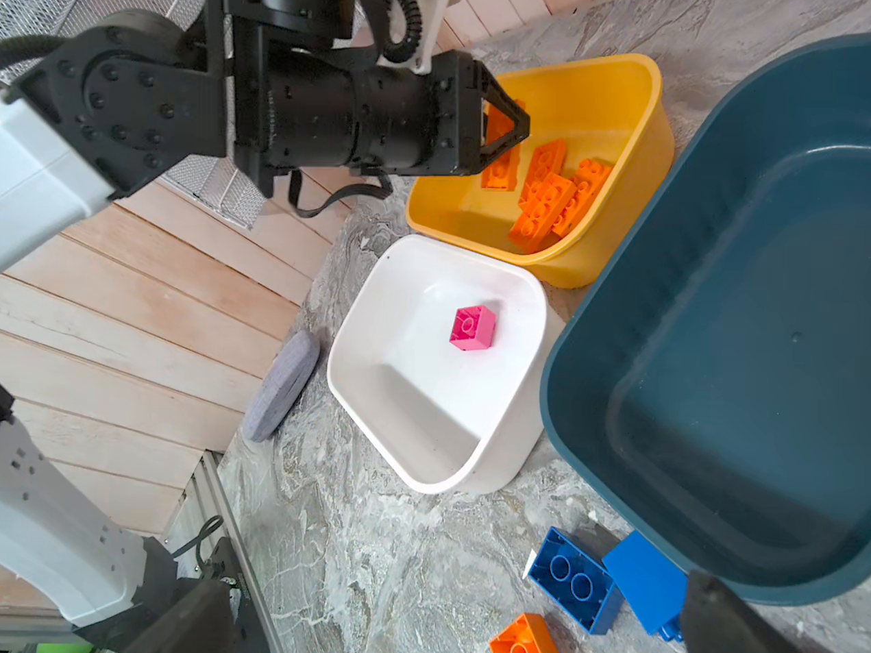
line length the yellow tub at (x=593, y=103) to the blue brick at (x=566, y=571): 34.2 cm
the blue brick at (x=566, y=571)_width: 3.3 cm
